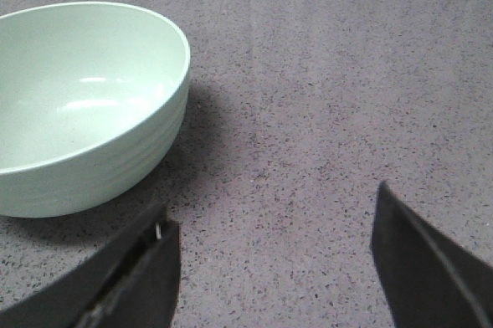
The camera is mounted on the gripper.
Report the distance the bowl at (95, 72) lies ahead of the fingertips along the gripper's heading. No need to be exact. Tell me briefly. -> That'd be 28 cm.
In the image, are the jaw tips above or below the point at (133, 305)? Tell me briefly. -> In the image, the jaw tips are above the point at (133, 305).
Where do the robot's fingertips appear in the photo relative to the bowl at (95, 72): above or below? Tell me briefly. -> In the photo, the robot's fingertips are below the bowl at (95, 72).
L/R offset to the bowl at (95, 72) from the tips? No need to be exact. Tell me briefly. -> 16 cm to the left, approximately.
